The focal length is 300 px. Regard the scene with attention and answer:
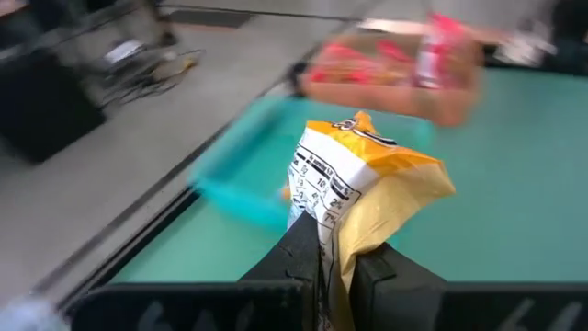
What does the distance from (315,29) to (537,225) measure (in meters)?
2.978

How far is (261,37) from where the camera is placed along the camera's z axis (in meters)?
3.007

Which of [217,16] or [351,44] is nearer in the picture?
[351,44]

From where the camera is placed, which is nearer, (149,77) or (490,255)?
(490,255)

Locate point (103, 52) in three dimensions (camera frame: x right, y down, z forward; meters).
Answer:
(-1.985, -1.185, 3.027)

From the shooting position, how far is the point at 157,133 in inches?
83.14

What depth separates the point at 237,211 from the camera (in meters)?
0.375

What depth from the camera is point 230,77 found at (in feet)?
8.249

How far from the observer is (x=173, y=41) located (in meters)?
3.291

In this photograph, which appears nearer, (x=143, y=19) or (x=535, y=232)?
(x=535, y=232)

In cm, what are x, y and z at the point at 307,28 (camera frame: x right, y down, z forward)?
(10.7, -139.6, 297.5)

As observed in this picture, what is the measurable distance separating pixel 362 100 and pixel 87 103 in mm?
2410

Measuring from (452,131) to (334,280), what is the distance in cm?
42.6

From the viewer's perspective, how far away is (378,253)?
7.1 centimetres

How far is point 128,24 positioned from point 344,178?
4.014 m

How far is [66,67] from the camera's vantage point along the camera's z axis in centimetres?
200.6

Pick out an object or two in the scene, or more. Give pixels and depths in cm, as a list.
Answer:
- yellow packet (362, 199): 8.5 cm

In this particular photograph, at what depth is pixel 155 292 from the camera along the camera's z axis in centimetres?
3.5
